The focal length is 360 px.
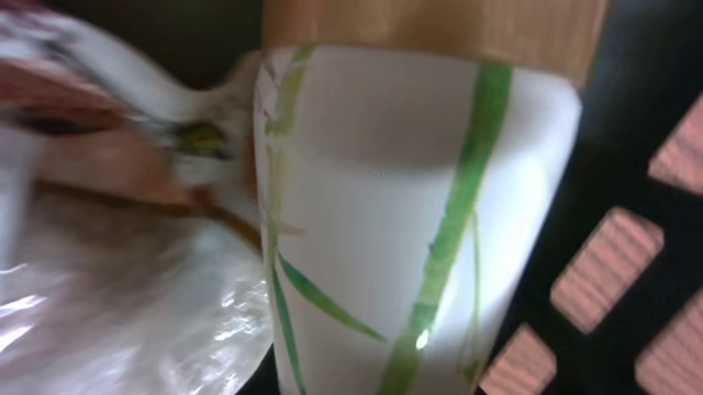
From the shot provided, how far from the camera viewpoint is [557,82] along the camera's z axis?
14.7 cm
